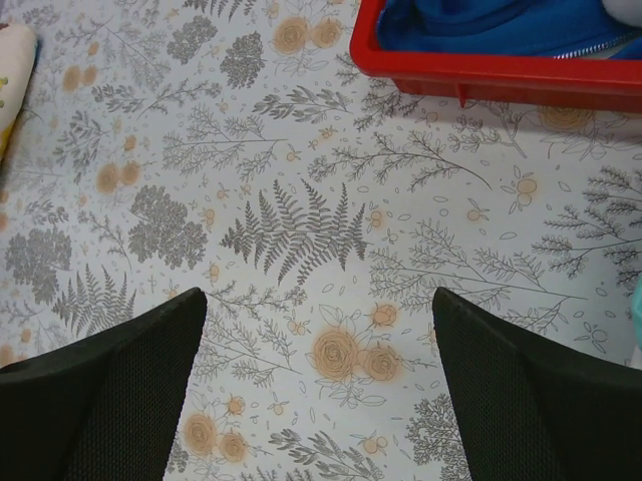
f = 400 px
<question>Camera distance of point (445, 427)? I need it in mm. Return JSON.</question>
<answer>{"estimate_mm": 295}</answer>
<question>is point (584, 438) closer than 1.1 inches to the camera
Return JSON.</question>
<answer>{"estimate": false}</answer>
